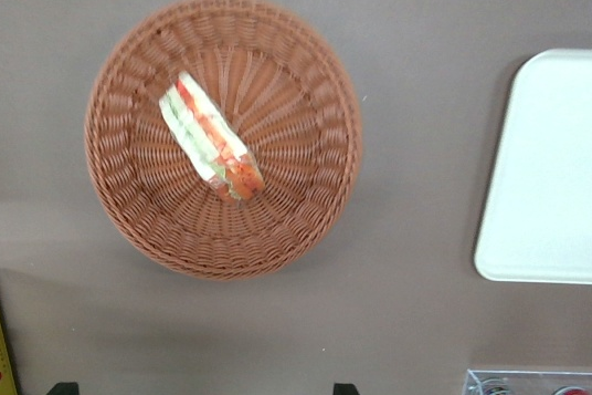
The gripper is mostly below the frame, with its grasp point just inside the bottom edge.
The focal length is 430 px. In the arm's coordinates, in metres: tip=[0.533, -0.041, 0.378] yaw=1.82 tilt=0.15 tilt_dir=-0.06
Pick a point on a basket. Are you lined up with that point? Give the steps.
Basket: at (139, 203)
Where the gripper would land: (243, 202)
Offset right in the picture ≈ -0.122 m
Offset up in the picture ≈ 0.002 m
Picture right, in the arm's axes = (cos(yaw), sin(yaw)) = (cos(1.82), sin(1.82)) = (-0.247, 0.969)
Picture up, in the arm's axes = (-sin(yaw), cos(yaw)) = (-0.969, -0.247)
Move = offset right × picture right + offset up × picture up = -0.122 × (-0.247, 0.969) + 0.002 × (-0.969, -0.247) = (0.028, -0.119) m
Target = tip + move = (0.533, -0.041) + (0.028, -0.119) = (0.561, -0.160) m
Distance to move = √(0.028² + (-0.119)²) = 0.122 m
Lined up (within 0.02 m)? 0.122 ≥ 0.02, so no
